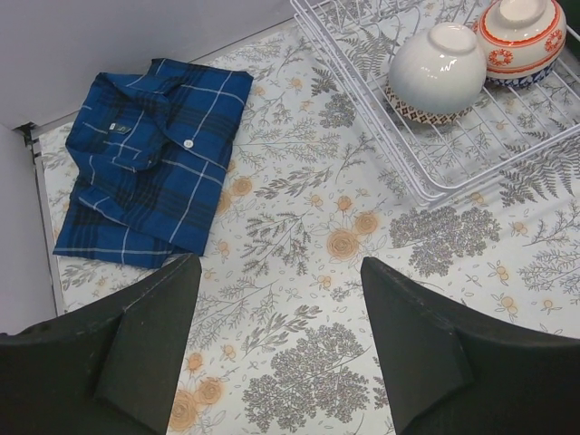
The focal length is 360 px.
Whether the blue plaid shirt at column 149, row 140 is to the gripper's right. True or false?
False
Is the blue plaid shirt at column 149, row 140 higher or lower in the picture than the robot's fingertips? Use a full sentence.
The blue plaid shirt at column 149, row 140 is higher in the picture.
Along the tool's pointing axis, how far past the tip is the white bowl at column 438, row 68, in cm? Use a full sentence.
Measured along the approach axis, the fingertips are short of the white bowl at column 438, row 68 by 31.6 centimeters.
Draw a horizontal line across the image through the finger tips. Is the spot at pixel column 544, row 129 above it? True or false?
True.
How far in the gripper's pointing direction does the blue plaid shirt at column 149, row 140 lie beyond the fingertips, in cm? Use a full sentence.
In the gripper's forward direction, the gap from the tips to the blue plaid shirt at column 149, row 140 measures 32.5 centimeters.
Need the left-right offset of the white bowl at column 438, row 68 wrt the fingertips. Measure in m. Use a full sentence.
To be in line with the white bowl at column 438, row 68, the fingertips should slide 0.179 meters to the right.
